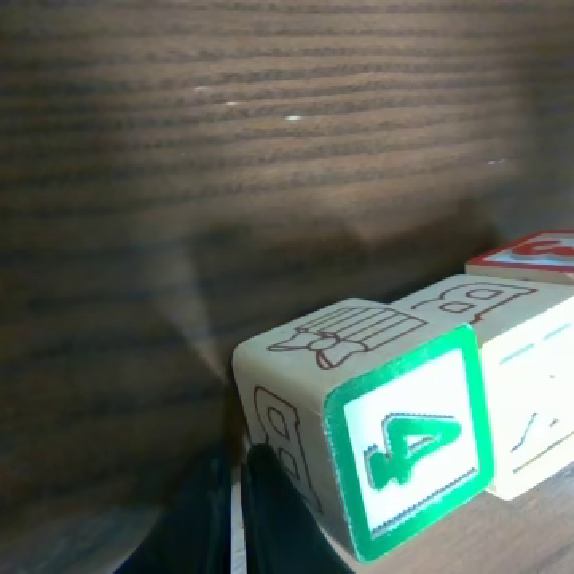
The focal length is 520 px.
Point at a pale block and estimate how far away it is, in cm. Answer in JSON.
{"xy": [357, 380], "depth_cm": 7.5}
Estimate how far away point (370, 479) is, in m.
0.077
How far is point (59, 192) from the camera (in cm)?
8.0
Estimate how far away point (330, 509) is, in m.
0.079
